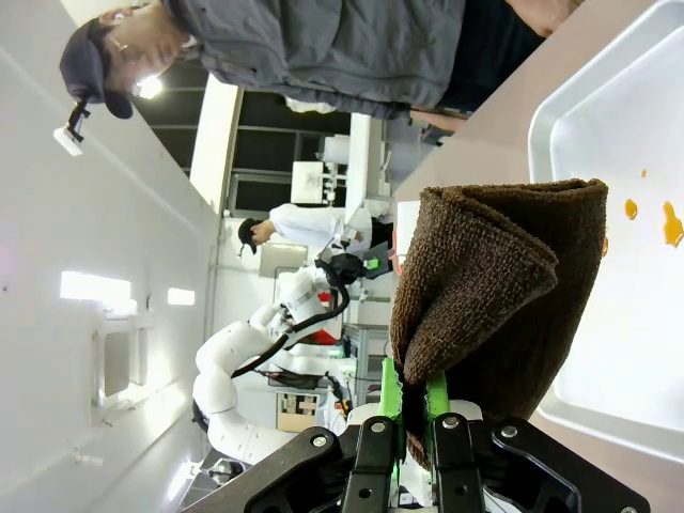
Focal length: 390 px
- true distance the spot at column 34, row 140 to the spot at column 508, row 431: 228.7 cm
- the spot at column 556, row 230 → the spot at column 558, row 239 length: 0.4 cm
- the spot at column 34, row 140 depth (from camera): 153.2 cm
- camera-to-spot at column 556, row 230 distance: 11.3 cm
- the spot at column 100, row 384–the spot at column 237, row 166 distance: 405.6 cm
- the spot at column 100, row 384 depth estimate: 235.5 cm
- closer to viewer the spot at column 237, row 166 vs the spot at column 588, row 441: The spot at column 588, row 441
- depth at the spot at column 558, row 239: 11.5 cm
